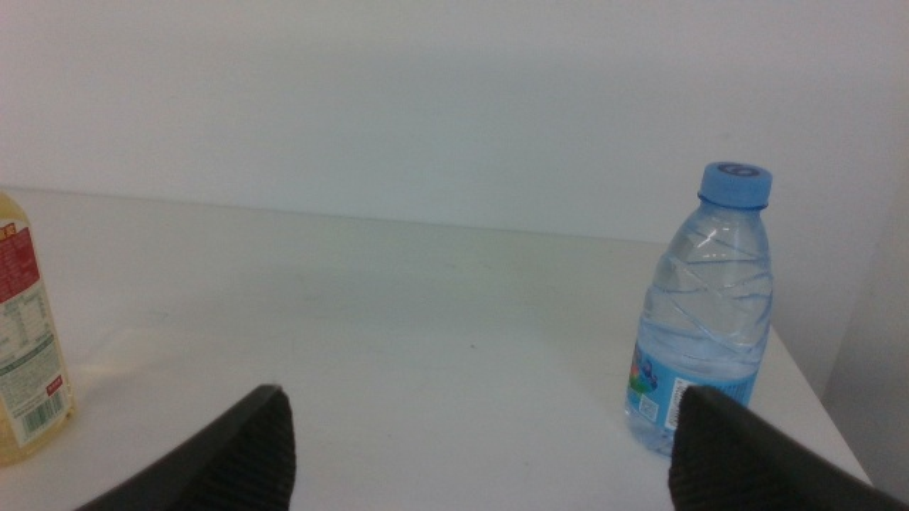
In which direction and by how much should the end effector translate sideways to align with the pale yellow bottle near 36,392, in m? 0.225 left
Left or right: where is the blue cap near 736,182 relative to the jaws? right
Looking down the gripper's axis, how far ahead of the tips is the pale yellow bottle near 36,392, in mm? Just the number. 189
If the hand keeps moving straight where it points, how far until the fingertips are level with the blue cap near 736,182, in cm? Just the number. 19.0
